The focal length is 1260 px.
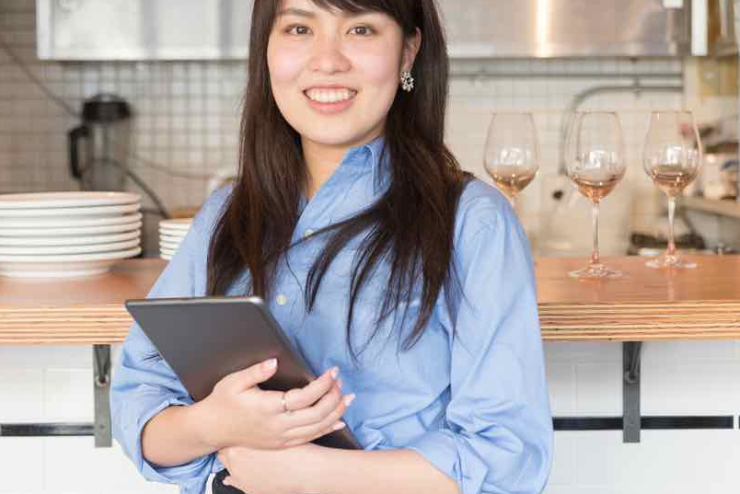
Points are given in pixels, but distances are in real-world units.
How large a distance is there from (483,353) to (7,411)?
3.25 feet

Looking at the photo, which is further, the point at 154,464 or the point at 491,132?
the point at 491,132

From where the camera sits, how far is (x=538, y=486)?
3.82 ft

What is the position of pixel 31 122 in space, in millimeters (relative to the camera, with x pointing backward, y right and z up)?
(-4261, -1154, 424)

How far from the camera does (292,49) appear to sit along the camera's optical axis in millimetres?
1255

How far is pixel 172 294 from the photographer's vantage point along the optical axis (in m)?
1.34

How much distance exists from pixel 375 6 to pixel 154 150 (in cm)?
309

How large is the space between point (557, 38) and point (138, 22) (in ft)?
4.14

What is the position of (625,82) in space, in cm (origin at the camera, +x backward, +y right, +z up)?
(-422, 86, 55)

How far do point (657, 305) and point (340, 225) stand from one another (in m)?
0.50

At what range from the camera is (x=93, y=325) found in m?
1.56

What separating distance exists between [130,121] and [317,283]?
3088 mm

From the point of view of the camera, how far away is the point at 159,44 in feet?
12.3

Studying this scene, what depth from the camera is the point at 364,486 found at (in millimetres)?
1157

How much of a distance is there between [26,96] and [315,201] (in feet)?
10.5

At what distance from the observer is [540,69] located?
422 centimetres

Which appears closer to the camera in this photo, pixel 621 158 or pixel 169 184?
pixel 621 158

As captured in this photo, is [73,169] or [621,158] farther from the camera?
[73,169]

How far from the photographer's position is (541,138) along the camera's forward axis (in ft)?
13.8

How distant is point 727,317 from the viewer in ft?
5.14

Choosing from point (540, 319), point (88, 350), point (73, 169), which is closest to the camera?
point (540, 319)

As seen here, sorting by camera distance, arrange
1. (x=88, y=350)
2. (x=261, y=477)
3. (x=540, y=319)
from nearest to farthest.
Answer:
1. (x=261, y=477)
2. (x=540, y=319)
3. (x=88, y=350)

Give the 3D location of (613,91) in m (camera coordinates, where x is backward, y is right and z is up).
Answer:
(-4.22, 0.82, 0.52)
